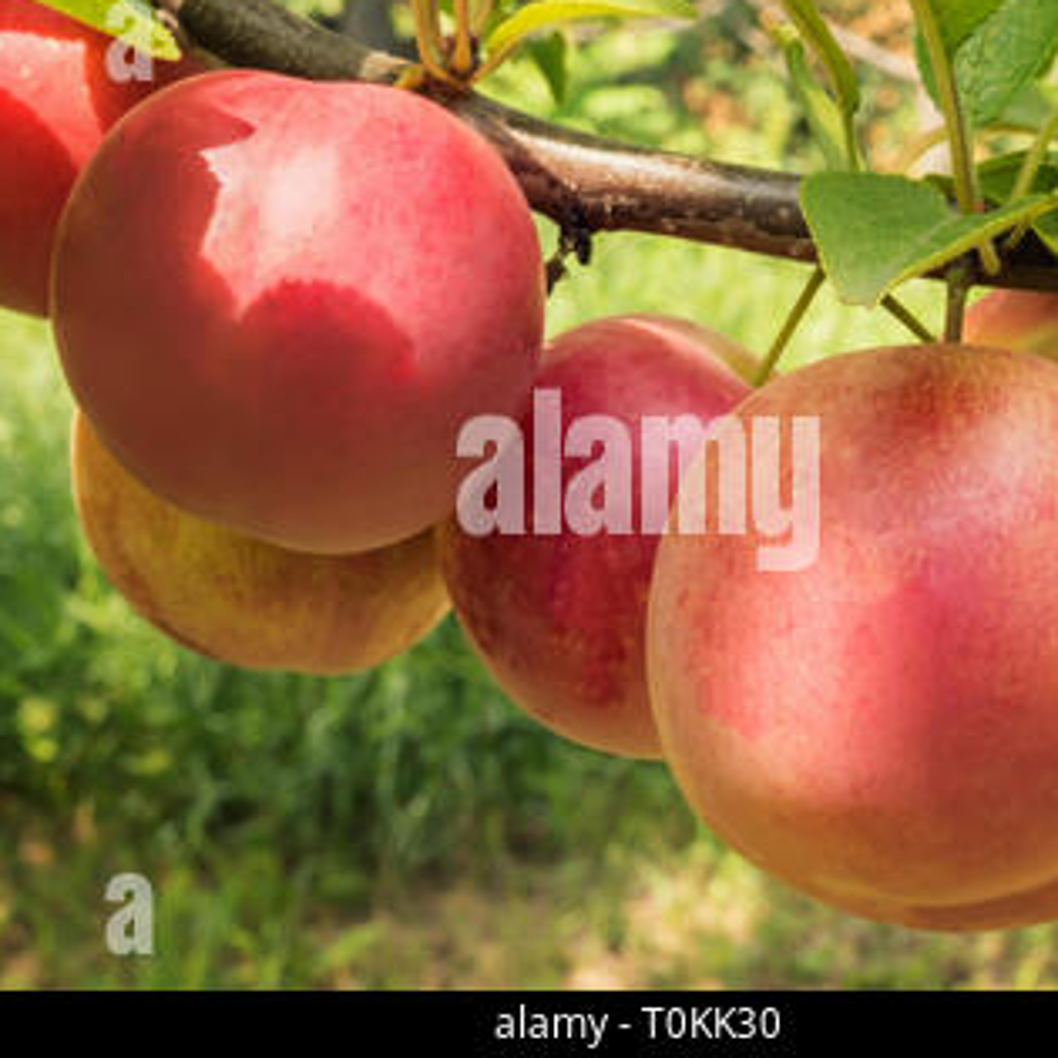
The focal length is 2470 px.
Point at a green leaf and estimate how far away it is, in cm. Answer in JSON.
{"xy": [895, 230], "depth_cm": 20.3}
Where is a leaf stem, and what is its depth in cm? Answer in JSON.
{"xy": [1052, 132], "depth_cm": 23.3}
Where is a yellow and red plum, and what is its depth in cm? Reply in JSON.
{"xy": [952, 649], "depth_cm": 20.6}
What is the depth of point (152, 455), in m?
0.23
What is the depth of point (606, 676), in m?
0.26
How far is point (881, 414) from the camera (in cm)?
21.3
